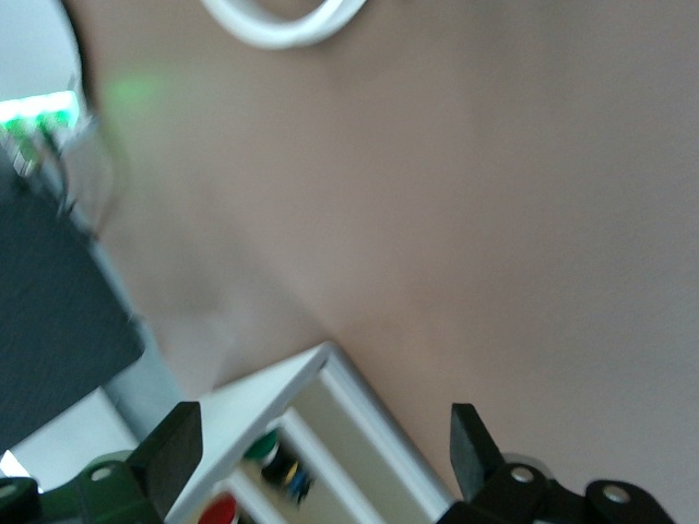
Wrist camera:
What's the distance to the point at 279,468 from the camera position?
About 40.0 cm.
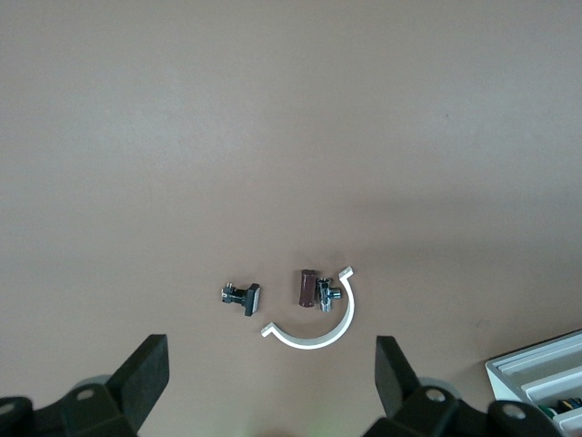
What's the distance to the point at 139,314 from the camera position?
About 64.2 cm.
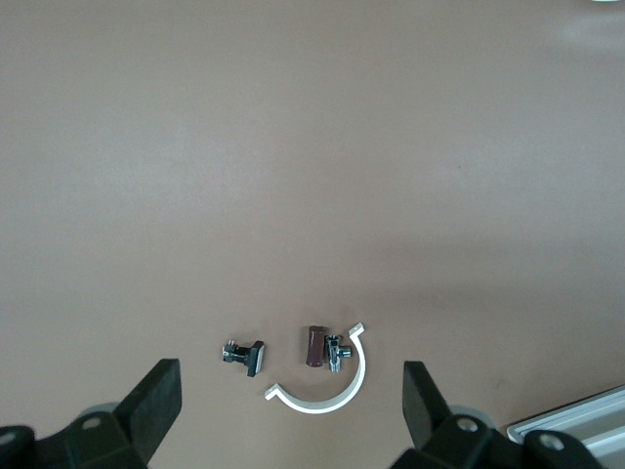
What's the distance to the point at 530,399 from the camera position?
About 66.2 cm.
